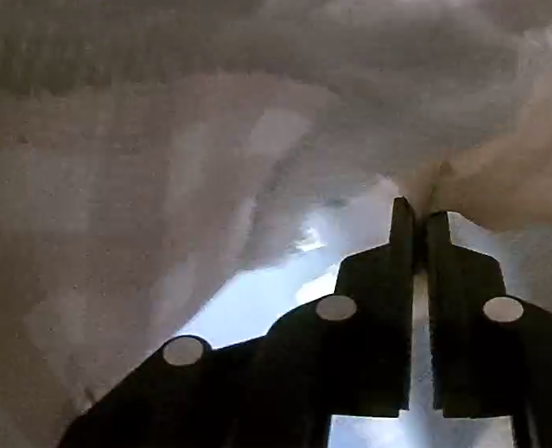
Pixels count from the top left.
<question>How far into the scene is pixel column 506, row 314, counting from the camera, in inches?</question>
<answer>3.0 in</answer>
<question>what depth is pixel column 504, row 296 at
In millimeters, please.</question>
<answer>83 mm</answer>
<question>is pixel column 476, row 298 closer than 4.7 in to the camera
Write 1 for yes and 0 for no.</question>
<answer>1</answer>
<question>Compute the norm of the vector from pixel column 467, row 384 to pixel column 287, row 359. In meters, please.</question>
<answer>0.028 m</answer>
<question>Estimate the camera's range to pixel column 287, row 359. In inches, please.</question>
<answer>3.0 in</answer>
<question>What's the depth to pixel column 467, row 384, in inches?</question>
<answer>2.7 in</answer>
